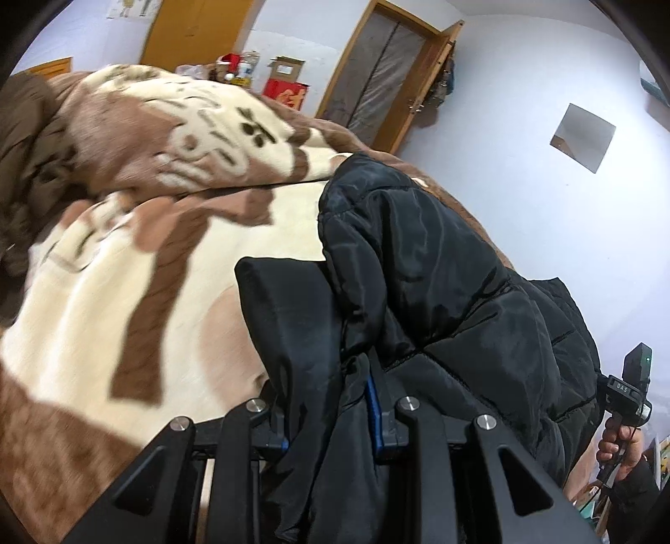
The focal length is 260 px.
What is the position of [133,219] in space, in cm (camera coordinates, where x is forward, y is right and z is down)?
(32.4, -32.7, -11.2)

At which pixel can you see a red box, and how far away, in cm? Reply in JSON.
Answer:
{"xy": [287, 94], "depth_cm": 189.0}

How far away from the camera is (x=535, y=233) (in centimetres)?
113.0

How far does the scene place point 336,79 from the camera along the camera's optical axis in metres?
1.966

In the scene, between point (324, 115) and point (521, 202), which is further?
point (324, 115)

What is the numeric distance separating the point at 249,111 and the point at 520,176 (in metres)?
1.610

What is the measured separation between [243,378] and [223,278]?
0.497 feet

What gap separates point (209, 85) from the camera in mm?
391

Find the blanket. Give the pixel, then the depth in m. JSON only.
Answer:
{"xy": [125, 268], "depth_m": 0.285}

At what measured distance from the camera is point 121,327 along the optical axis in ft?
0.782

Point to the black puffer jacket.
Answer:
(439, 293)

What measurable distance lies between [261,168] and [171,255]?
0.306 meters

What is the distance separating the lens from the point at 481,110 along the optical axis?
1434 mm

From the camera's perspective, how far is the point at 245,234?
427 mm

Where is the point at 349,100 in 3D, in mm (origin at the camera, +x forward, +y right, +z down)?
(2343, 208, -2112)

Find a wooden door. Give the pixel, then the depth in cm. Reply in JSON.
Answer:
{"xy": [410, 95], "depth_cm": 178.3}

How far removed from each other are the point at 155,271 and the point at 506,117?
2159mm

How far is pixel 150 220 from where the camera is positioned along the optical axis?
1.160 ft

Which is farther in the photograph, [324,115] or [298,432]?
[324,115]

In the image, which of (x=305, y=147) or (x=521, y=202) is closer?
(x=305, y=147)

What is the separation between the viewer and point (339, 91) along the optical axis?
221.4 centimetres
